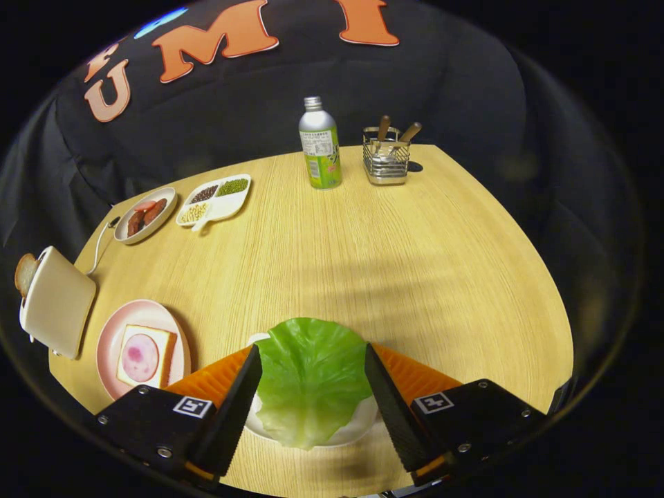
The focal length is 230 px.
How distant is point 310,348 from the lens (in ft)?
0.603

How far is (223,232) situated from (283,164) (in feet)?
0.832

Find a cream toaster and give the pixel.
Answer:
(60, 301)

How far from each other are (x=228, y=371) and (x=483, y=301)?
27.1cm

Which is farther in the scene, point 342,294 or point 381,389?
point 342,294

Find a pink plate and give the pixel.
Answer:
(106, 339)

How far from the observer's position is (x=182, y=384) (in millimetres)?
72

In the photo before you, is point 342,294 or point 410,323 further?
point 342,294

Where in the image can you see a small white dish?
(358, 429)

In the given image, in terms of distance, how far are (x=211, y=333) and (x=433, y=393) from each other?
0.249 m

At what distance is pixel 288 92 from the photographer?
464 mm

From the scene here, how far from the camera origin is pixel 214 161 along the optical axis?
25.54 inches

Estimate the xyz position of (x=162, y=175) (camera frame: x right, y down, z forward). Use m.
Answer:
(-0.676, -0.357, 0.686)

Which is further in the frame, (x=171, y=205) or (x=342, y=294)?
(x=171, y=205)

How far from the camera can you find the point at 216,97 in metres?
0.445

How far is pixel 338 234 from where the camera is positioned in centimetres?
32.4

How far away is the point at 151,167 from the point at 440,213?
991 millimetres

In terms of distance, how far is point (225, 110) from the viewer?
489 millimetres

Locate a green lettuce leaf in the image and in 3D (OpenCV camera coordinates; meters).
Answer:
[312, 380], at (-0.014, 0.127, 0.161)

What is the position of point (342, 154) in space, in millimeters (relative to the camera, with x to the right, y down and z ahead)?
(28, -257, 498)

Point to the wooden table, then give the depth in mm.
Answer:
[416,263], 274 mm

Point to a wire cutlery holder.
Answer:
(386, 155)

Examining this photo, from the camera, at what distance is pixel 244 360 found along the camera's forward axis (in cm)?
11.1
